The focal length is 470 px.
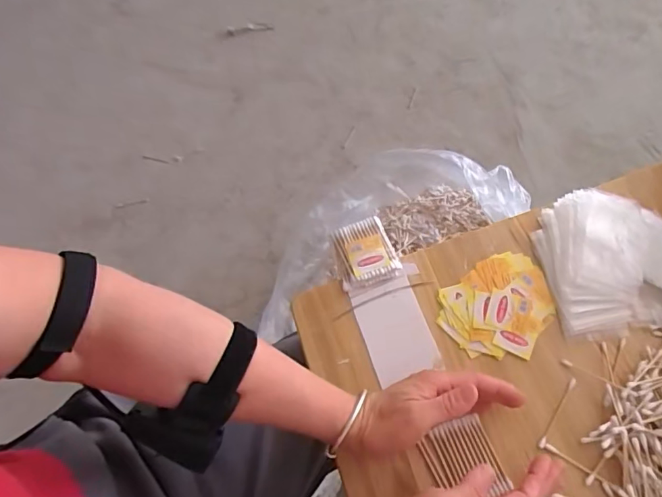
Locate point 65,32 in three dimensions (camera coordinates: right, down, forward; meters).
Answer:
(-0.737, -0.620, 1.477)

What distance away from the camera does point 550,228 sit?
1.515 ft

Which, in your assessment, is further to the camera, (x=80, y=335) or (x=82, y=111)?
(x=82, y=111)

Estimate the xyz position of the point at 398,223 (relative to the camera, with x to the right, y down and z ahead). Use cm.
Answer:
(13.5, -4.9, 90.9)

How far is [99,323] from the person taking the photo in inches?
12.59

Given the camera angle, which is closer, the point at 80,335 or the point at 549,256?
the point at 80,335

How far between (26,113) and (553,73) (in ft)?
4.635

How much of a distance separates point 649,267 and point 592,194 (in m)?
0.091

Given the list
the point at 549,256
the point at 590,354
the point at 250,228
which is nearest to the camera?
the point at 590,354

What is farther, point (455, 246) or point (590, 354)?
point (455, 246)

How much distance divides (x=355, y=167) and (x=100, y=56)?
0.871 m

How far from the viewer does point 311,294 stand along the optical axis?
491 millimetres

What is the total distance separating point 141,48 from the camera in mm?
1488

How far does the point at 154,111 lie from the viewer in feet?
4.617

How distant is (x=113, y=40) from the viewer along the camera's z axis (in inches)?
58.28

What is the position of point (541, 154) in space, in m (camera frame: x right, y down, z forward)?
(0.541, -0.240, 1.126)

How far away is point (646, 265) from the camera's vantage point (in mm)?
421

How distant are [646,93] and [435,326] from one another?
1.162 metres

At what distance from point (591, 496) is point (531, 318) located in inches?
6.01

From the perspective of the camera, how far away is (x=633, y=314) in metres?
0.414

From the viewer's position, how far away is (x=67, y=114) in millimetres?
1395

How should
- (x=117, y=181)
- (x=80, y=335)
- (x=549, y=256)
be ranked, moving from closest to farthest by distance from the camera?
(x=80, y=335) < (x=549, y=256) < (x=117, y=181)

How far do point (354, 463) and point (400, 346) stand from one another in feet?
0.346
